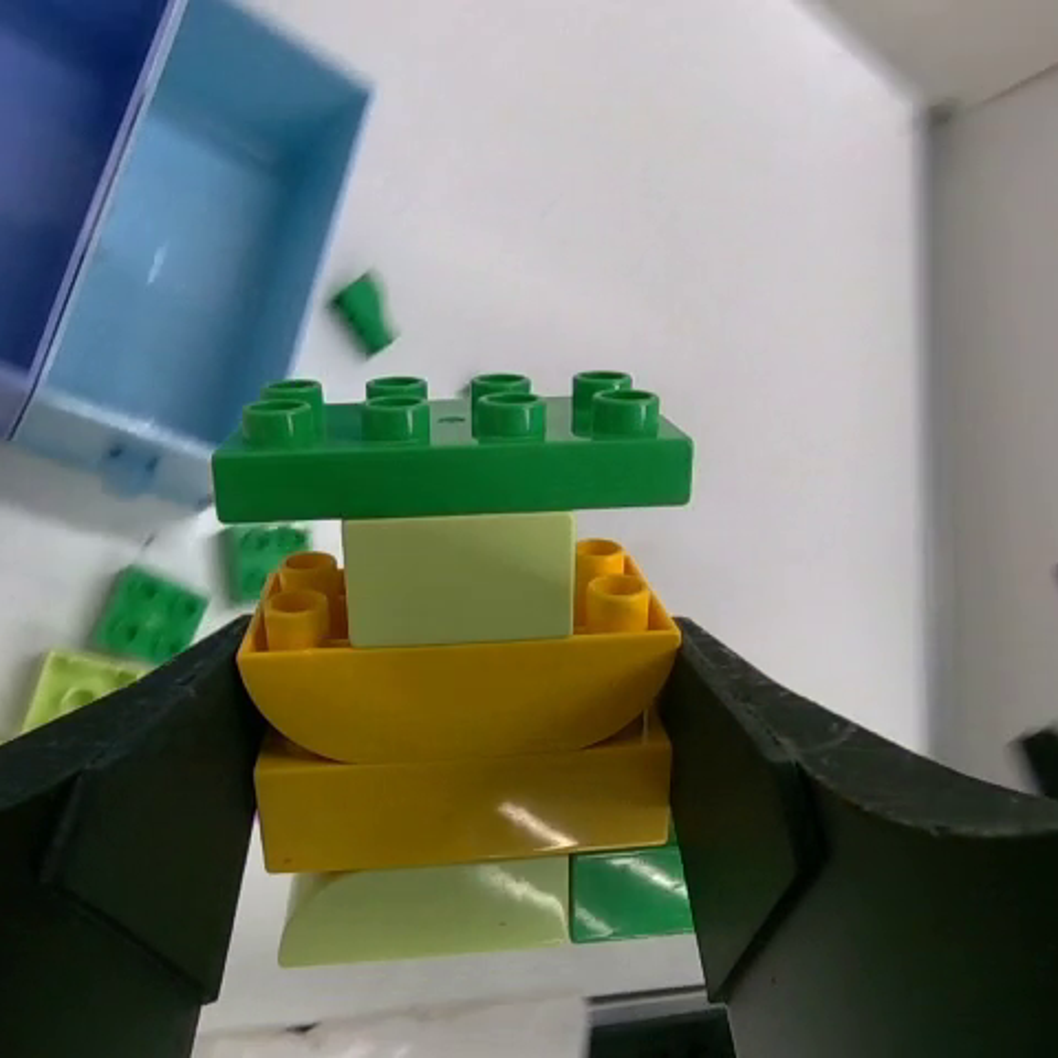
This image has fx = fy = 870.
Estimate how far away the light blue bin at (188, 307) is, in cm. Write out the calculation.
Actual span ≈ 18.0 cm
Opposite edges: (116, 491), (293, 42)
Span in the image = √((293 − 116)² + (491 − 42)²) = 483 px
Distance from the camera = focal length × actual span ÷ span in the image = 870 × 18.0 ÷ 483 = 32.4 cm
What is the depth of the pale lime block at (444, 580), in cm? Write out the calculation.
Actual span ≈ 3.1 cm
Opposite edges: (346, 584), (571, 575)
Span in the image = √((571 − 346)² + (584 − 575)²) = 225 px
Distance from the camera = focal length × actual span ÷ span in the image = 870 × 3.1 ÷ 225 = 12.0 cm
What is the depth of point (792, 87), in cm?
64.0
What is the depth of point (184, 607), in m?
0.322
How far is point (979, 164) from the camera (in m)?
0.775
